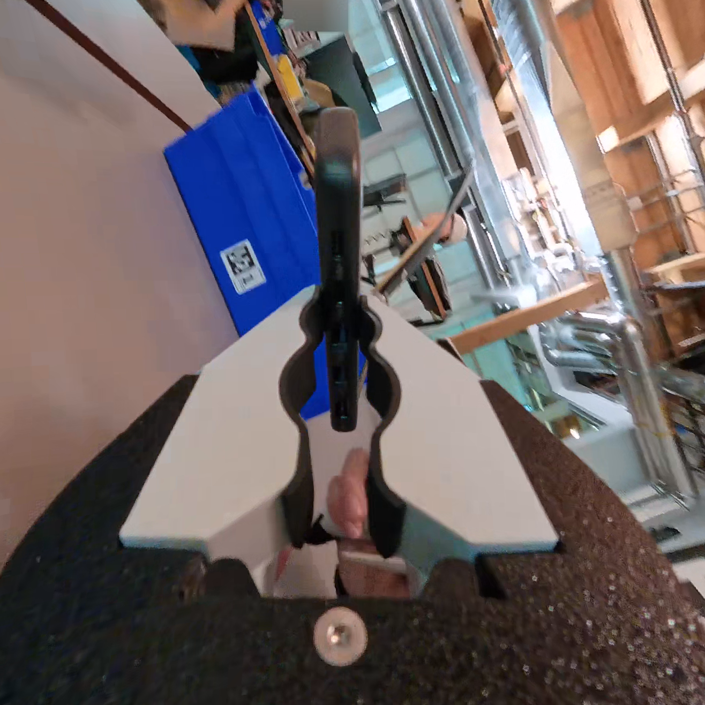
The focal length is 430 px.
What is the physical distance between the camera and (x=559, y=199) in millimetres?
4519

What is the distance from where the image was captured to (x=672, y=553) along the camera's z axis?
2.491ft

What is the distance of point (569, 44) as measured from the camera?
377.9 cm

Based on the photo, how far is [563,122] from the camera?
3.369 m

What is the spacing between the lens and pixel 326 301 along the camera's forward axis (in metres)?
0.126

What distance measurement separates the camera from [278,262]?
1.240ft

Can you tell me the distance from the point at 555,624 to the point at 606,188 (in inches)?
162.56

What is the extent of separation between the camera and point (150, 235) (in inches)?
11.97

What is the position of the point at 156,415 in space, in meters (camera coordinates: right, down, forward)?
(-0.039, 0.012, 0.085)

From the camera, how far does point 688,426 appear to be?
3.936m

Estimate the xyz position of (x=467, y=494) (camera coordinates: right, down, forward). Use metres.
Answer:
(0.019, 0.023, 0.072)

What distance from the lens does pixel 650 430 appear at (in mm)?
3618

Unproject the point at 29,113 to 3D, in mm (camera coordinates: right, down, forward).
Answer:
(-174, -128, 222)

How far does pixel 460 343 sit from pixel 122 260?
13.609 feet
